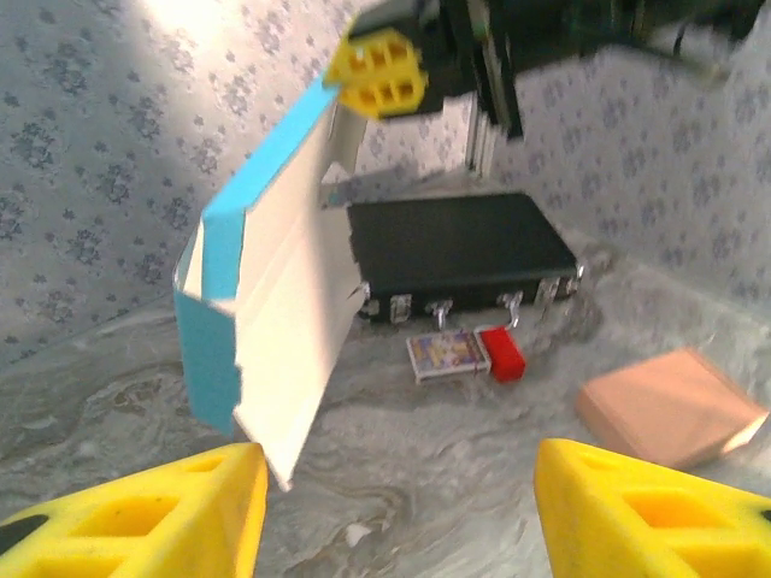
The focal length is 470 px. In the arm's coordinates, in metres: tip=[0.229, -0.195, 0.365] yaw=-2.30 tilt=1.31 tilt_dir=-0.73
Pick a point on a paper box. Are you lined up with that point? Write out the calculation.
Paper box: at (269, 298)
Where the gripper would land if it went straight down: below the picture
Error right in the picture ≈ -0.061 m
Error up in the picture ≈ 0.122 m
Picture right, in the arm's axes = (cos(yaw), sin(yaw)) = (cos(-2.30), sin(-2.30)) = (-0.666, -0.746)
Picture up, in the arm's axes = (-sin(yaw), cos(yaw)) = (0.746, -0.666)
Move = error right × picture right + error up × picture up = -0.061 × (-0.666, -0.746) + 0.122 × (0.746, -0.666) = (0.132, -0.036) m
Target = tip + move = (0.229, -0.195) + (0.132, -0.036) = (0.361, -0.231) m
Length of the move = √(0.132² + (-0.036)²) = 0.137 m
Lined up (within 0.02 m)? 0.137 ≥ 0.02, so no
